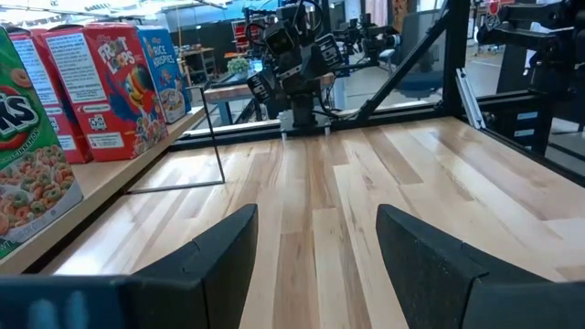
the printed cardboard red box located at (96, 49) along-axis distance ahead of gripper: 6.8 inches.
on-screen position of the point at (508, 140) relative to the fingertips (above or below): Above.
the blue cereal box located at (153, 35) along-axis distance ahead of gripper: 12.7 inches.
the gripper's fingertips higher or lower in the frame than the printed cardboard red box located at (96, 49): Lower.
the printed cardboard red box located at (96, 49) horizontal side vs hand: Left.
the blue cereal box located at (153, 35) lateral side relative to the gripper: Left.
